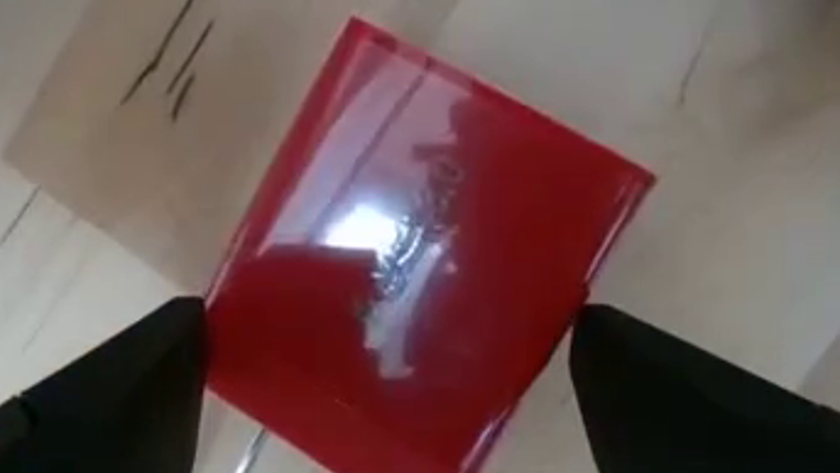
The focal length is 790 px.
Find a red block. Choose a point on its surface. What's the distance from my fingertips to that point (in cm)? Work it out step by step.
Where the fingertips would meet: pixel (393, 333), depth: about 10.9 cm
Red block: pixel (427, 283), depth: about 10.5 cm
Ahead = object depth - fingertip depth = 10.5 - 10.9 = -0.4 cm
Right of the fingertips: about 0.4 cm
Down from the fingertips: about -0.7 cm
Straight-line distance = sqrt(ahead^2 + right^2 + down^2) = sqrt((-0.4)^2 + 0.4^2 + (-0.7)^2) = 0.9 cm
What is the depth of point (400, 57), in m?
0.104
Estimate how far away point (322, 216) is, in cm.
10.7
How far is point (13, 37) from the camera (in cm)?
14.5
